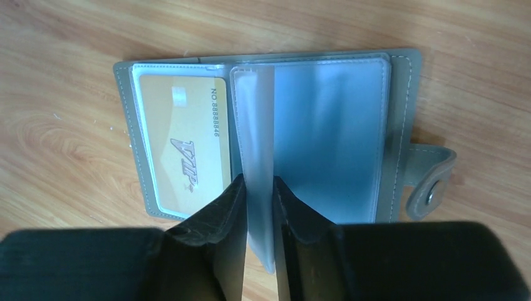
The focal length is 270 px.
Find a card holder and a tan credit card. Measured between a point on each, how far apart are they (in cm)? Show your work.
Card holder: at (329, 142), depth ~ 12.8 cm
Tan credit card: at (183, 100), depth ~ 14.2 cm
Offset in the image plane ~ 7.7 cm
Depth offset = 14.2 - 12.8 = 1.4 cm
Total distance = sqrt(offset in the image plane**2 + depth offset**2) = sqrt(7.7**2 + 1.4**2) = 7.8 cm
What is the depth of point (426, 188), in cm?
11.9
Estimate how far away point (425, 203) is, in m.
0.124
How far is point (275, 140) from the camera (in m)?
0.136
